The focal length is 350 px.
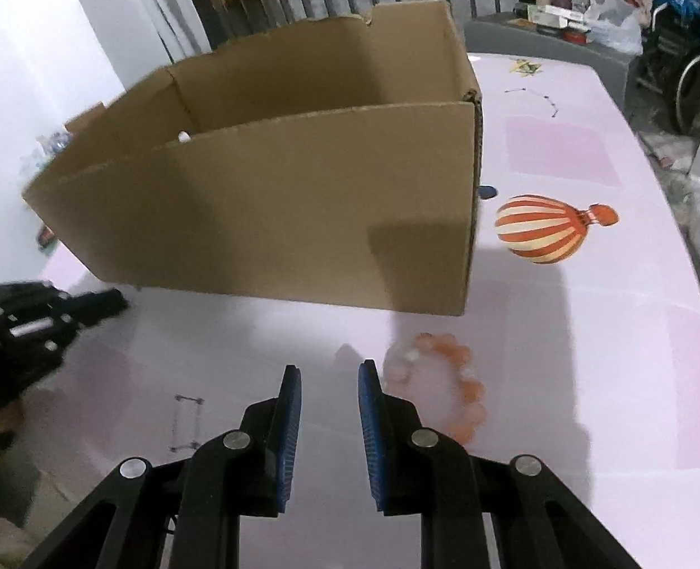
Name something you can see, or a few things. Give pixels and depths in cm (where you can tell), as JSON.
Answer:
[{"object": "bead bracelet", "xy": [448, 386]}, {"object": "table", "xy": [582, 358], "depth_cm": 13.6}]

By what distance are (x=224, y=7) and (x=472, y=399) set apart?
2523 mm

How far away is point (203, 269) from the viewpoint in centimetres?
18.1

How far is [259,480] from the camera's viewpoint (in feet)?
0.217

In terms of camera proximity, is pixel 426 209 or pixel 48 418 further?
pixel 48 418

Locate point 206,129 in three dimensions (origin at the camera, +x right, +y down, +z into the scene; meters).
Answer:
(-0.160, -0.177, 0.338)

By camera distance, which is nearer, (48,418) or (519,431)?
(519,431)

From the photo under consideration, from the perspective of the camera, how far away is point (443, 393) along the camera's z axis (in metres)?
0.144

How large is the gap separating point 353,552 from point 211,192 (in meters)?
0.158

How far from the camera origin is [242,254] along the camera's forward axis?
6.26 inches

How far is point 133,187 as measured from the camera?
128mm

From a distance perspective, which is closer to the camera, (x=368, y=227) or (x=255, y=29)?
(x=368, y=227)

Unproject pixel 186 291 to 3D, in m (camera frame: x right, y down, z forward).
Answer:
(-0.110, 0.004, 0.214)

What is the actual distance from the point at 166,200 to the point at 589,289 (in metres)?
0.216

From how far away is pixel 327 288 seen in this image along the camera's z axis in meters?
0.169

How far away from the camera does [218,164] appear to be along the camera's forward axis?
0.111m

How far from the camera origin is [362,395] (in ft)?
0.344

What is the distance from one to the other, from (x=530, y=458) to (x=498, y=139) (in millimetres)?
250
